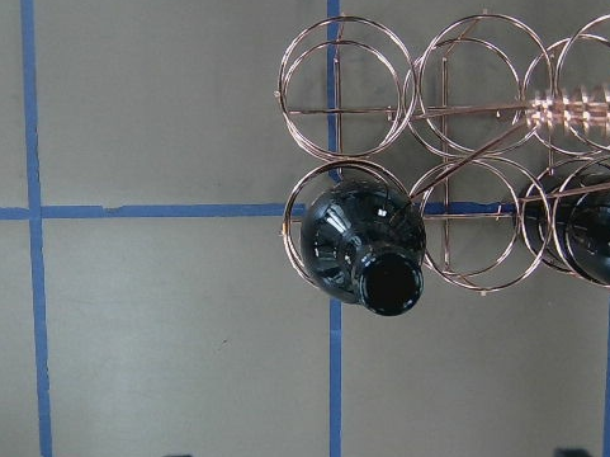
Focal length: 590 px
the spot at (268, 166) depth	48.6 cm
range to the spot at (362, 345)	49.5 cm
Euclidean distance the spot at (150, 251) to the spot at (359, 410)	22.1 cm
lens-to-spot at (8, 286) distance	49.4 cm
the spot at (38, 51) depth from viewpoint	48.2 cm
